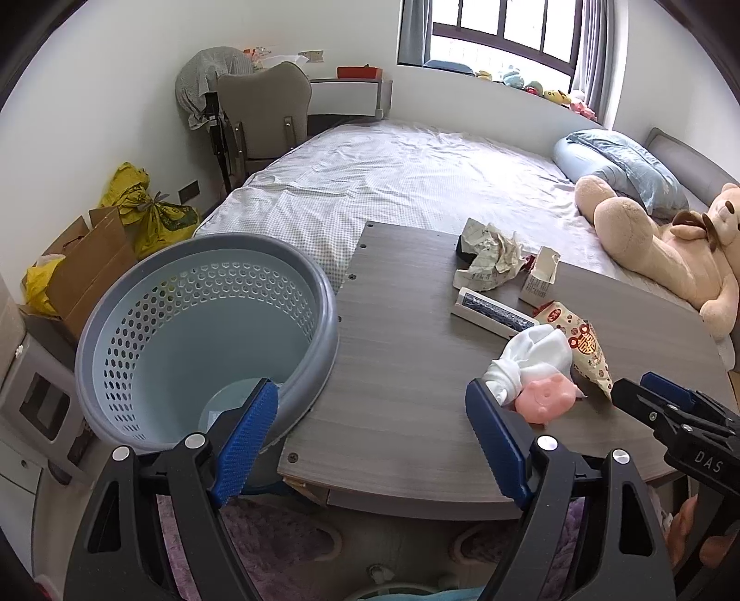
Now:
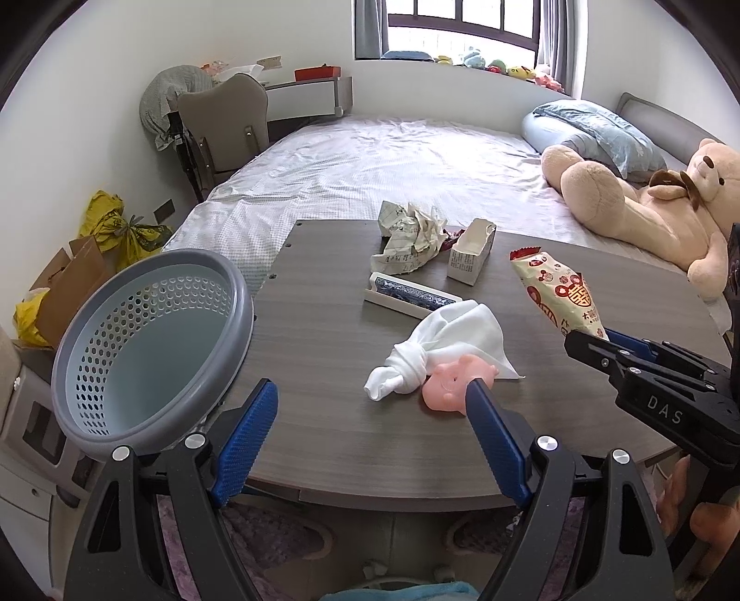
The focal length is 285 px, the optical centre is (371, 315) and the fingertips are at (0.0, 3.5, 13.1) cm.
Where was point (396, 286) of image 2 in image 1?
[483, 304]
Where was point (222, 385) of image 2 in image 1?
[316, 389]
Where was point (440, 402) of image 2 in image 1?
[534, 415]
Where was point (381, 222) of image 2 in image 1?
[465, 238]
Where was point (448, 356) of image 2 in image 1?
[538, 374]
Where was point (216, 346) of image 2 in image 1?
[309, 347]
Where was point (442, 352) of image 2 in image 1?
[533, 370]
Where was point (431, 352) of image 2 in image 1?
[524, 369]
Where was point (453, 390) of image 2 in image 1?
[546, 405]
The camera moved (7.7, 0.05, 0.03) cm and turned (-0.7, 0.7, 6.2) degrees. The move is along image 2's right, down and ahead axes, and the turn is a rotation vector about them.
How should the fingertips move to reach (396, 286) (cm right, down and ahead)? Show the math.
Same point in image 1: (483, 304)
Lens distortion: too large to triangulate
Estimated depth: about 25.2 cm
Right of the camera = (x - centre x) * depth / focal length = (396 - 371) * 25.2 / 285 = 2.2 cm
Down from the camera = (y - centre y) * depth / focal length = (286 - 315) * 25.2 / 285 = -2.6 cm
Offset = (right, down, depth) - fingertips = (2.2, -2.6, 25.2) - (0.0, 3.5, 13.1) = (2.2, -6.1, 12.1) cm
Between the fingers? no
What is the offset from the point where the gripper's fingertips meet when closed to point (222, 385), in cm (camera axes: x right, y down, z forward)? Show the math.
Same point in image 1: (316, 389)
Lens distortion: too large to triangulate
Estimated depth: about 19.0 cm
Right of the camera: about -11.2 cm
Down from the camera: about 5.3 cm
Offset = (right, down, depth) - fingertips = (-11.2, 5.3, 19.0) - (0.0, 3.5, 13.1) = (-11.2, 1.8, 5.9) cm
Between the fingers? no
